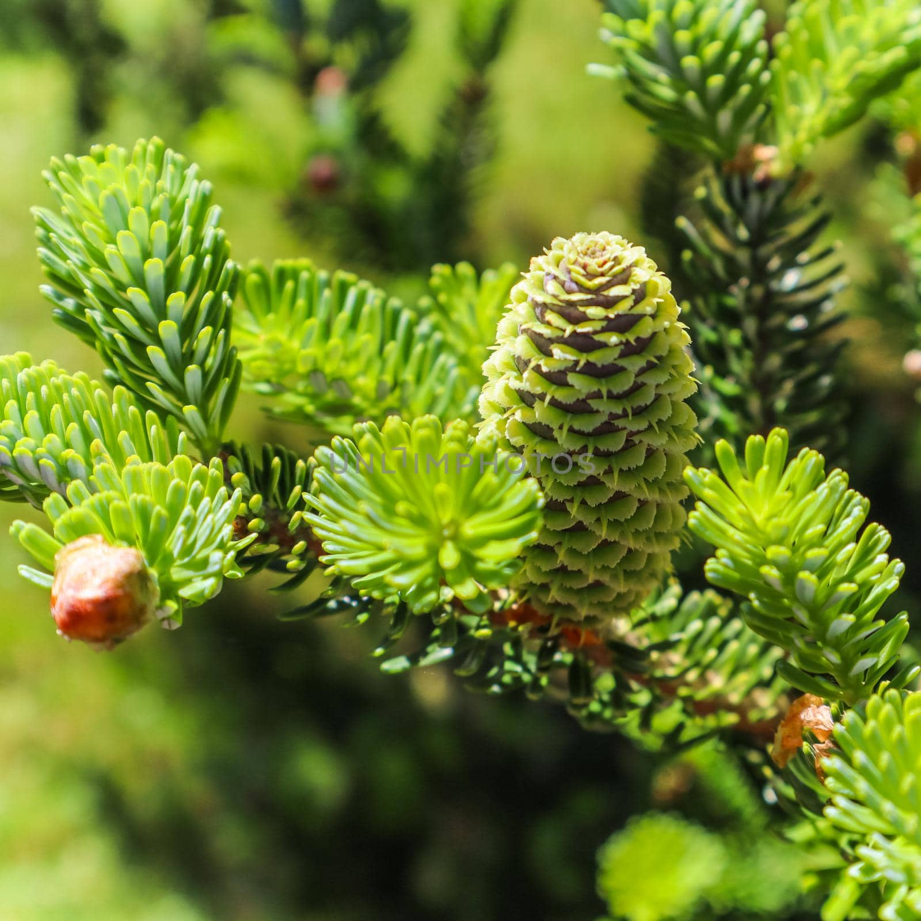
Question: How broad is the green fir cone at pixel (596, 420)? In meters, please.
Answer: 0.033 m

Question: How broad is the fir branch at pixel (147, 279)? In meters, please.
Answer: 0.032 m

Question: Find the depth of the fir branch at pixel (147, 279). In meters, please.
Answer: 0.200 m

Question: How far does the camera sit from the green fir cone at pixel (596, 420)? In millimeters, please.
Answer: 184 mm

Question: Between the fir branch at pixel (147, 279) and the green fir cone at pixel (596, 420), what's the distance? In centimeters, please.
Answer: 7.9 cm

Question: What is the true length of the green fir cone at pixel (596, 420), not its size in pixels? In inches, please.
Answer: 2.4 in

